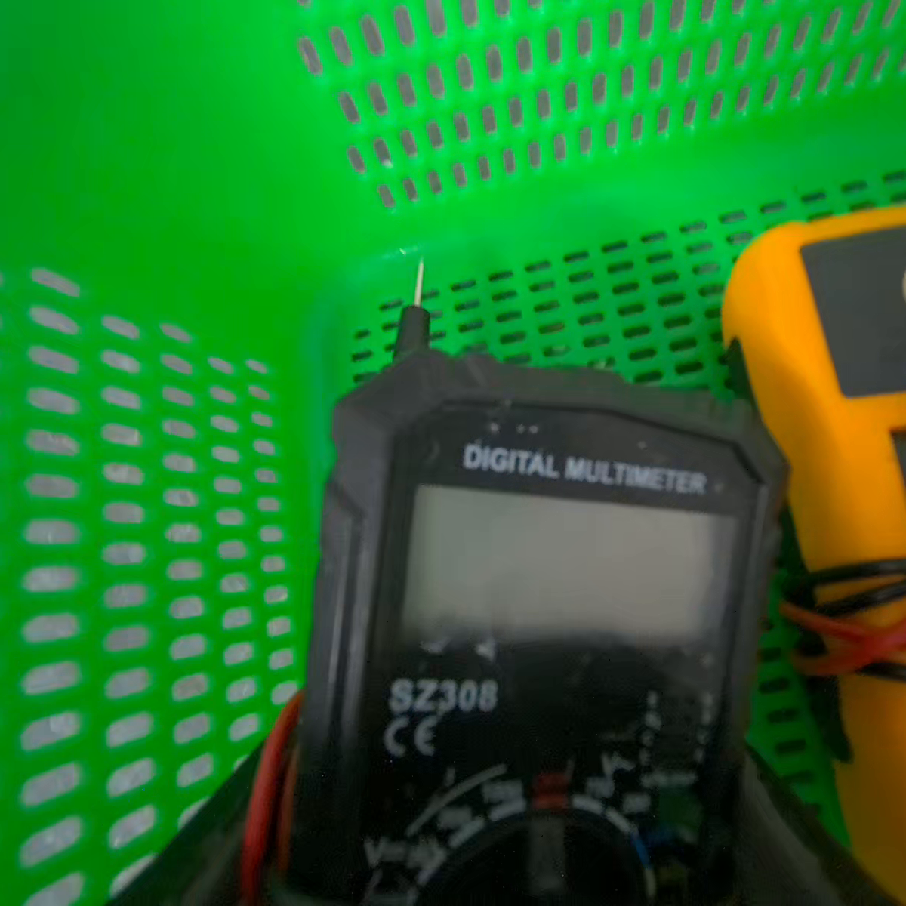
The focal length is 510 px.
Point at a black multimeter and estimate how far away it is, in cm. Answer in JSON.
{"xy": [551, 536], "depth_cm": 6.3}
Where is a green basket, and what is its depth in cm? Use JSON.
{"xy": [139, 199], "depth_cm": 12.5}
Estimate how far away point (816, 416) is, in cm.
12.1
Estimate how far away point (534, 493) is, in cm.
6.3
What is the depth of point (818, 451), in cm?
12.1
